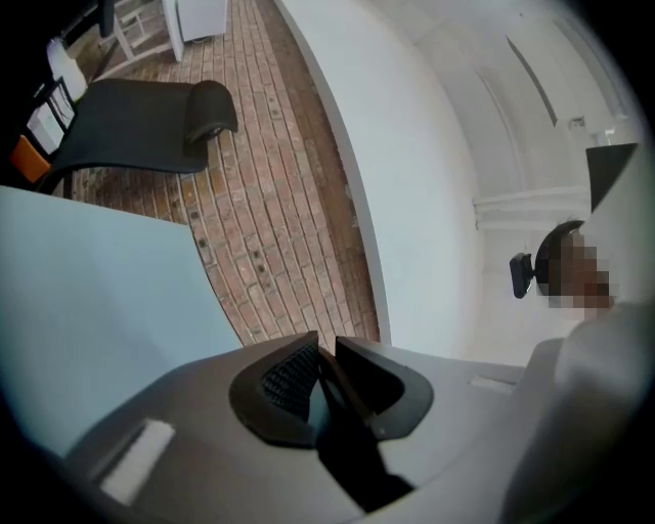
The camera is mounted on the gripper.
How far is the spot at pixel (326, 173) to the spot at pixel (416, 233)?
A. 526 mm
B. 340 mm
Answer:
A.
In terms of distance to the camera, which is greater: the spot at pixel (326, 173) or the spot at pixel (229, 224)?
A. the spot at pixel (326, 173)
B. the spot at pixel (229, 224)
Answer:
A.
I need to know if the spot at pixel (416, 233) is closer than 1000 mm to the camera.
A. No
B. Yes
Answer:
B.
